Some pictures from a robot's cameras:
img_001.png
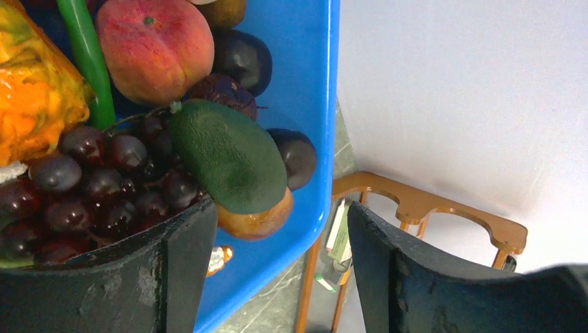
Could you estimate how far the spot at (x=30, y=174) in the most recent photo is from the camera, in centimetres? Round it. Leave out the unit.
14
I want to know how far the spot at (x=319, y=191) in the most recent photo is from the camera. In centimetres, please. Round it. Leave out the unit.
31
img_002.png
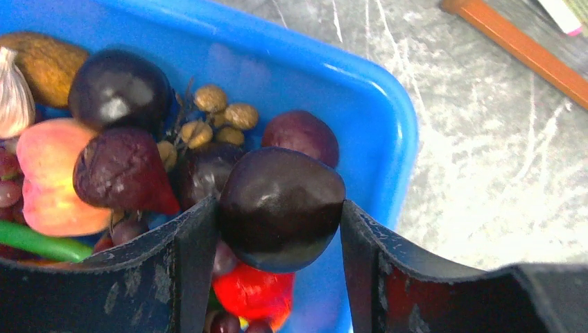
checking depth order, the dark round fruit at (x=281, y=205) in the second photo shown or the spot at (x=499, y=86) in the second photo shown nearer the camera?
dark round fruit at (x=281, y=205) in the second photo shown
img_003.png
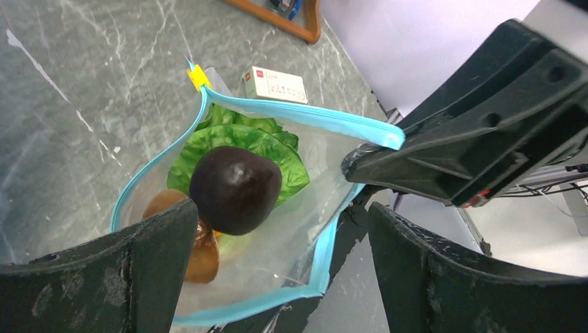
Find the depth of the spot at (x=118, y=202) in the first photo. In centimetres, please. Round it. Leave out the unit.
16
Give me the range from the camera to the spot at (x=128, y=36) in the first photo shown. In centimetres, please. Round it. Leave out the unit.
18
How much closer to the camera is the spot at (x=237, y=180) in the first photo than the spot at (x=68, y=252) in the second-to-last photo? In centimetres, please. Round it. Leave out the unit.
3
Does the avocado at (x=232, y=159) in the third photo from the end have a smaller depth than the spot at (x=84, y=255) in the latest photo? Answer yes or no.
No
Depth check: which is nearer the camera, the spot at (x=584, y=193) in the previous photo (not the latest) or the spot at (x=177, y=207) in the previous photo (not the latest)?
spot at (x=177, y=207) in the previous photo (not the latest)
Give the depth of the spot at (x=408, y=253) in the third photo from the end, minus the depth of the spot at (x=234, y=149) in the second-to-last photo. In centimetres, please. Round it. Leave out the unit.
-13
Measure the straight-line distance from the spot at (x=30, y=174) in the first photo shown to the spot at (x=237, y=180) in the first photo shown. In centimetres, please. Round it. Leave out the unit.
10
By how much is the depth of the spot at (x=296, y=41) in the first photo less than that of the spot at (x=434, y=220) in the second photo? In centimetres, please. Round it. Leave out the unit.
7
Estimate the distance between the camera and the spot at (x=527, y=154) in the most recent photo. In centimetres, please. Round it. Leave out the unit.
17
